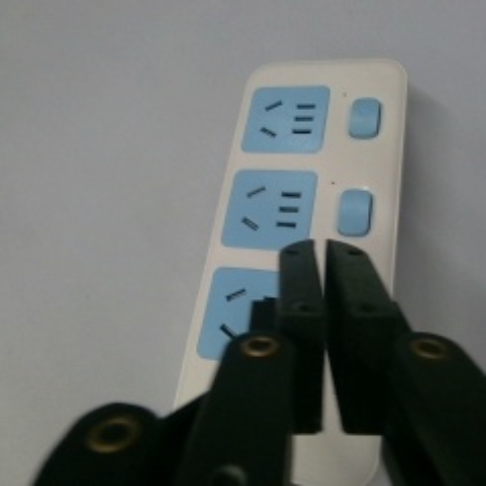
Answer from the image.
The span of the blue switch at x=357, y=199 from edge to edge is 0.5 inches.
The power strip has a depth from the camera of 6.8 inches.
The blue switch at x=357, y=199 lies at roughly 6.4 inches from the camera.
